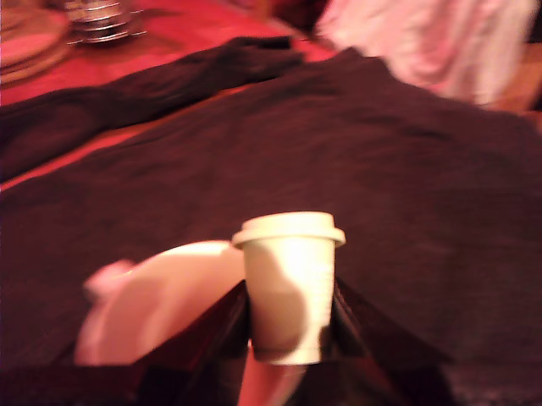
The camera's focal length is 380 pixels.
Looking through the camera, the small cream-white tapered coffee capsule located at (290, 283) is about 4.1 inches away.
Straight-line distance, the small cream-white tapered coffee capsule located at (290, 283) to the spot at (505, 84): 19.4 inches.
Seen from the camera, of the spot at (196, 77) and the spot at (505, 84) the further one is the spot at (505, 84).
The spot at (483, 192) is more remote from the camera than the spot at (229, 255) by 4.7 inches.
The spot at (417, 144) lies at roughly 13.1 inches from the camera.
Between the spot at (352, 256) and the spot at (212, 277), the object deeper in the scene is the spot at (352, 256).
